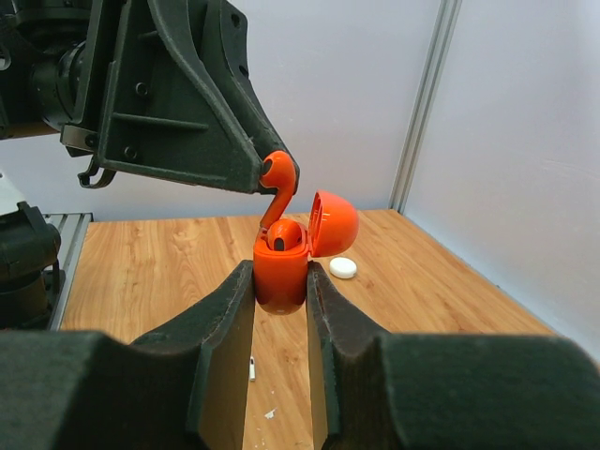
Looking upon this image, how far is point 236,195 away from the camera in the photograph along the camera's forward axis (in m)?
0.816

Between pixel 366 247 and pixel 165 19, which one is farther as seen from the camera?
pixel 366 247

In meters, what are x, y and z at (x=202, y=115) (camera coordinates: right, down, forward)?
(-0.039, -0.045, 0.152)

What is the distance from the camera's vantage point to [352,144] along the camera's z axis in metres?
0.863

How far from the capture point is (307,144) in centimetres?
82.2

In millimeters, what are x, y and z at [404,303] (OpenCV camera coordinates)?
(176, 132, 597)

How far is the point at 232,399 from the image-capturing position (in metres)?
0.083

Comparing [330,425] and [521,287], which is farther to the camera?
[521,287]

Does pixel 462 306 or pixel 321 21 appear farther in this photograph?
pixel 321 21

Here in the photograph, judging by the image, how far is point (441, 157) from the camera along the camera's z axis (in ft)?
2.737

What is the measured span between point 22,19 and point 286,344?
0.419m

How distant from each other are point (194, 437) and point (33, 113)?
10.57 inches

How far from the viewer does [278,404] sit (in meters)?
0.402

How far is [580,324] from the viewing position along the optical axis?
57.2cm

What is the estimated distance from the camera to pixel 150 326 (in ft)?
1.582

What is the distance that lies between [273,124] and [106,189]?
36.2 cm

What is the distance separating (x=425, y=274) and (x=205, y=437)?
2.214 feet

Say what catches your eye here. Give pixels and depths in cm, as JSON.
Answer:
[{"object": "orange charging case", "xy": [282, 276], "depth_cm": 12.8}]
